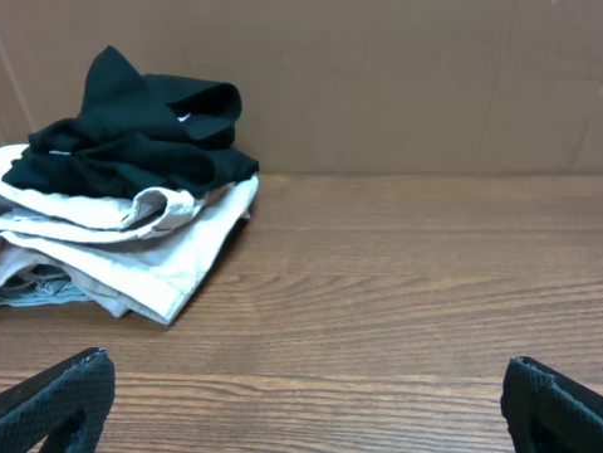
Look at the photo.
From where this photo was taken, how far away is the surface at [104, 412]?

approximately 9.4 centimetres

From where this photo was taken, how far away is the surface at [99, 296]?

approximately 34.0 centimetres

From where this photo was taken, how far away is the surface at [420, 412]?

approximately 27.0 centimetres

From where this photo was taken, how far away is the surface at [505, 281]?

approximately 38.8 centimetres

